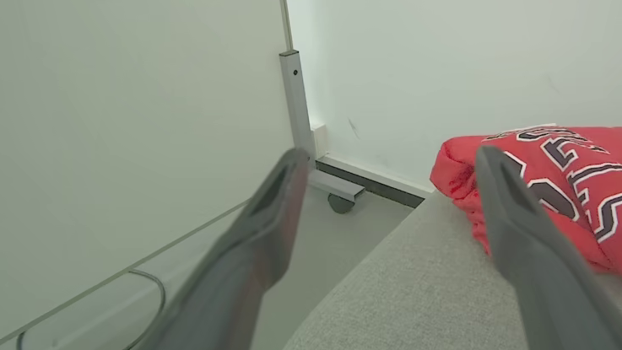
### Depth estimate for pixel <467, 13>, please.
0.696 meters

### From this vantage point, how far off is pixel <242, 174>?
0.956 meters

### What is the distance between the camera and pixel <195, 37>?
0.805 meters

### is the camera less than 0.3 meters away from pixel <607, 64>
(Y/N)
N

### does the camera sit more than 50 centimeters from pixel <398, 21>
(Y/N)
Y

